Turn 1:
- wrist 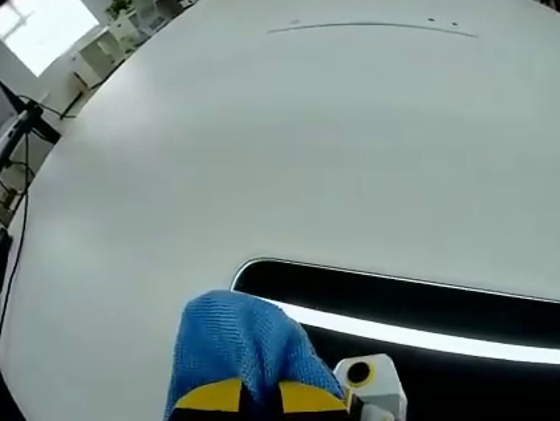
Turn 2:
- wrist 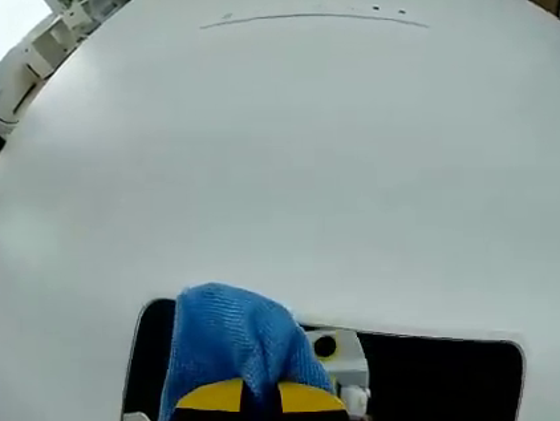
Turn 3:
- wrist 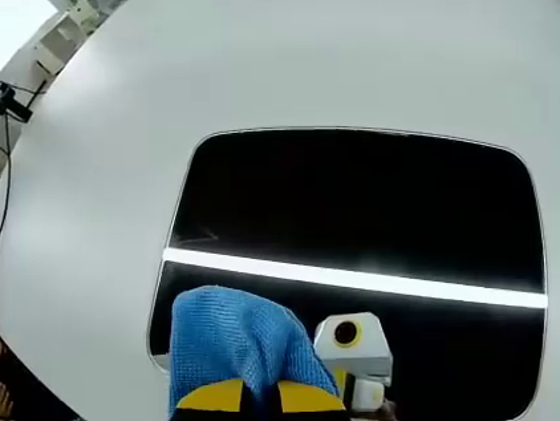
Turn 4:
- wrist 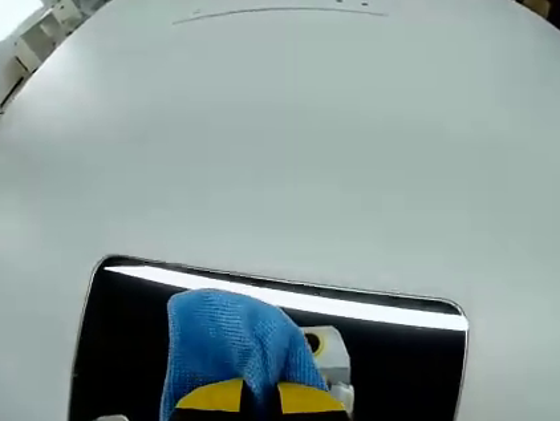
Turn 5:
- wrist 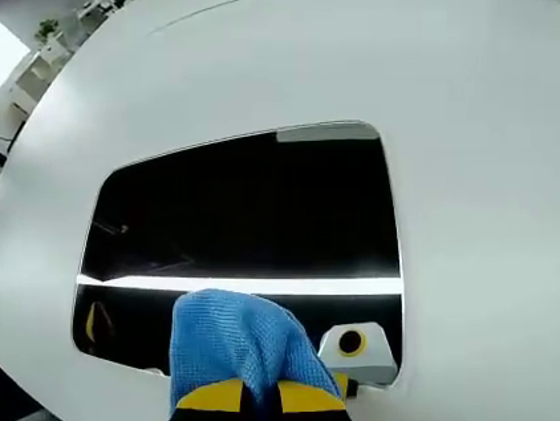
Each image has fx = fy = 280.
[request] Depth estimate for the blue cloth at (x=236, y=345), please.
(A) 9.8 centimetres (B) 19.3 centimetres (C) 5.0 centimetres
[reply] (A) 9.8 centimetres
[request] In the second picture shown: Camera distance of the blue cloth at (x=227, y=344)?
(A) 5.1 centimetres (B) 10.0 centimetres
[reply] (B) 10.0 centimetres
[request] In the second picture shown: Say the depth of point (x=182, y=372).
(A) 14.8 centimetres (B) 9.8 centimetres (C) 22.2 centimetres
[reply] (B) 9.8 centimetres
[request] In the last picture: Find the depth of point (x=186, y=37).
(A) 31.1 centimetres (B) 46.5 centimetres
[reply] (A) 31.1 centimetres
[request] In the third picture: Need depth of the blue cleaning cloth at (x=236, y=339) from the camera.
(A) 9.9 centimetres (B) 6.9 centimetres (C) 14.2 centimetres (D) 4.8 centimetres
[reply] (A) 9.9 centimetres
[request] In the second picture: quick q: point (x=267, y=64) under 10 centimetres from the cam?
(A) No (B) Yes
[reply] (A) No
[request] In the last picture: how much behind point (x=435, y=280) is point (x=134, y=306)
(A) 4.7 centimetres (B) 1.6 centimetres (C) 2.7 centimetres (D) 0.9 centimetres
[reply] (C) 2.7 centimetres
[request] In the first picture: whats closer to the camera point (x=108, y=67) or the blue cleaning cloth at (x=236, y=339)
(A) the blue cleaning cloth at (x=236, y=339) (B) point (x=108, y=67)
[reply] (A) the blue cleaning cloth at (x=236, y=339)
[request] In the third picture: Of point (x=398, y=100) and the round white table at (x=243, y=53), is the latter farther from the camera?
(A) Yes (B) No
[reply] (A) Yes
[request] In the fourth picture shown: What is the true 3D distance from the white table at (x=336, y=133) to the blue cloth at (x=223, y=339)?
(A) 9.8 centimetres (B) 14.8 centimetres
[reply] (B) 14.8 centimetres
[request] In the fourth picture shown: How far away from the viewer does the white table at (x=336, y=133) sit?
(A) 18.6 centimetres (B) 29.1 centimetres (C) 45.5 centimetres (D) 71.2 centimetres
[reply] (A) 18.6 centimetres
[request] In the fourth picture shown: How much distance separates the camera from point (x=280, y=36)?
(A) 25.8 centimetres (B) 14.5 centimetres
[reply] (A) 25.8 centimetres
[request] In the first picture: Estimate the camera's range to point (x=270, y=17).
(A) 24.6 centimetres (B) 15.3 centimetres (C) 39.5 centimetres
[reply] (C) 39.5 centimetres
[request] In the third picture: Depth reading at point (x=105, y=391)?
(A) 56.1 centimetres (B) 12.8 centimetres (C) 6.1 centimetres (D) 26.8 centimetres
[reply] (B) 12.8 centimetres
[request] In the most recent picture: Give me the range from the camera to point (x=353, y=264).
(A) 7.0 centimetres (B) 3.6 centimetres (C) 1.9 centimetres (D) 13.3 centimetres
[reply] (D) 13.3 centimetres
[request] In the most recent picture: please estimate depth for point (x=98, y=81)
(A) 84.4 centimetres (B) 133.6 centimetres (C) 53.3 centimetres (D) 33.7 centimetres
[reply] (D) 33.7 centimetres
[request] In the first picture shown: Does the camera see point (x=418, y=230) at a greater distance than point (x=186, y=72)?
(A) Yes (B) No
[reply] (B) No
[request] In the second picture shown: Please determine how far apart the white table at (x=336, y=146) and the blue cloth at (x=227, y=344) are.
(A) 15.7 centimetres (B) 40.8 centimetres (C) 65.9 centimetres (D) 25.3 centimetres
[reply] (A) 15.7 centimetres
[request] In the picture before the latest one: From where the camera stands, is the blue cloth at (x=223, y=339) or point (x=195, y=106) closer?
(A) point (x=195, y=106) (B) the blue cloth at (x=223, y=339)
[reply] (B) the blue cloth at (x=223, y=339)
